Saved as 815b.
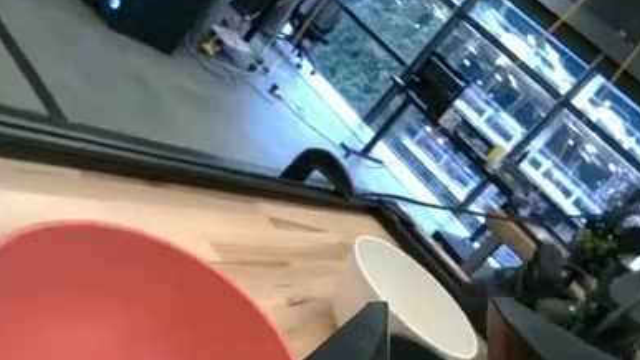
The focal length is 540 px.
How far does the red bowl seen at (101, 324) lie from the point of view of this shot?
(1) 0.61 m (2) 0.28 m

2

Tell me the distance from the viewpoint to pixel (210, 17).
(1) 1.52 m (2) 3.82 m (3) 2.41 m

2

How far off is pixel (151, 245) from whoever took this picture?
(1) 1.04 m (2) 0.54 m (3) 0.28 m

3

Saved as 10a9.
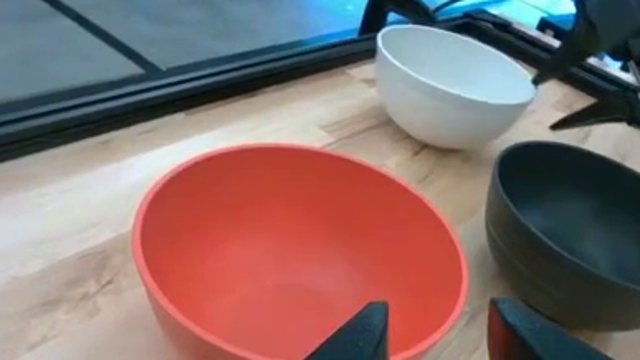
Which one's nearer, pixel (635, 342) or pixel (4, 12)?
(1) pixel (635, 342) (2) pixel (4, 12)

1

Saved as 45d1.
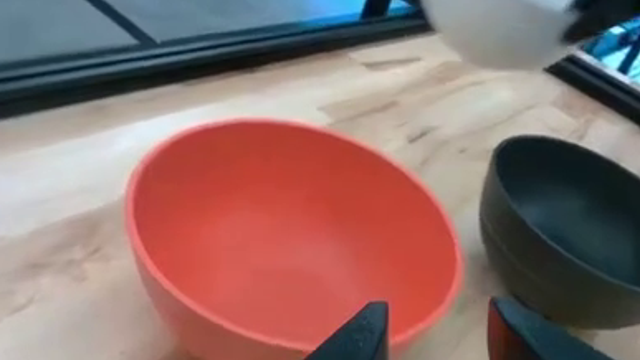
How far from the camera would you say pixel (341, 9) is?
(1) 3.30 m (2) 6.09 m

1

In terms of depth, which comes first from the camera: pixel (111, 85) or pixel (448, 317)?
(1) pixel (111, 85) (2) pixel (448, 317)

2

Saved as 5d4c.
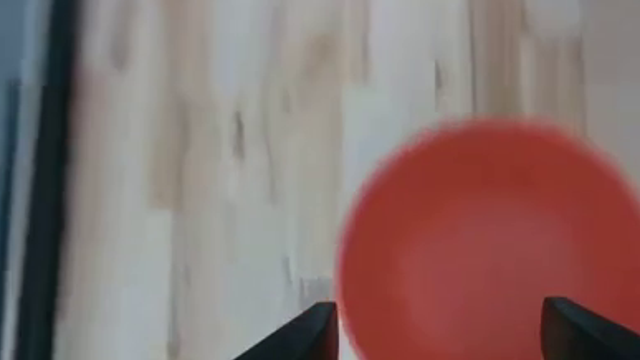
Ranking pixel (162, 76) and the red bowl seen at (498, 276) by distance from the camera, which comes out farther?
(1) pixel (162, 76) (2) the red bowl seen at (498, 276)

1

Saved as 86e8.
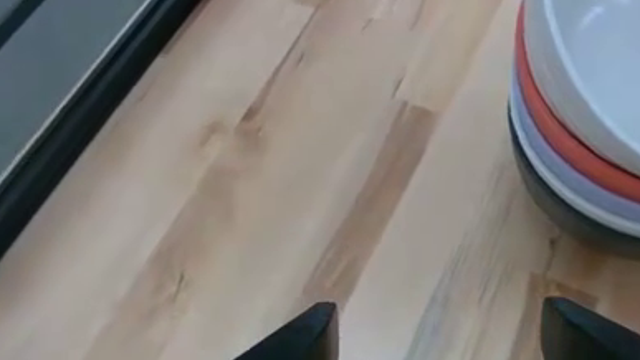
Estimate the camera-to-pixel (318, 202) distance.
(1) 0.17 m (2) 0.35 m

2

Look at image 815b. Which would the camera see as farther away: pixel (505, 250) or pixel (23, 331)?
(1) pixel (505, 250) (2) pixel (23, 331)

1

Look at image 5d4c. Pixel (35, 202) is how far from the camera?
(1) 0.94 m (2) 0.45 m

2

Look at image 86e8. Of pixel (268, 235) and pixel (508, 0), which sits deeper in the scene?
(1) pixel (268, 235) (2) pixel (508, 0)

2

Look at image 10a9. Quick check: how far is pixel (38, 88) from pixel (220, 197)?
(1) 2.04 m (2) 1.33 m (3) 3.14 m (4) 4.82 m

1

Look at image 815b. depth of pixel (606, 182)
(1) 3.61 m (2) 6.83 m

1

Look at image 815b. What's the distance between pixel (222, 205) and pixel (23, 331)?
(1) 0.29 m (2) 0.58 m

1

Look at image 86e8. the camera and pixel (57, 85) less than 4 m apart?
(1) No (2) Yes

2

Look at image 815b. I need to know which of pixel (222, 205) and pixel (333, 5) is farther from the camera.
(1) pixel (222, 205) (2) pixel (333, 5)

2

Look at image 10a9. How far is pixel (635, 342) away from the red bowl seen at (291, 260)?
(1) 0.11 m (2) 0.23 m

2

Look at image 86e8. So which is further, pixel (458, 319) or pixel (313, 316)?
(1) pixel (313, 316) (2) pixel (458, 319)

2

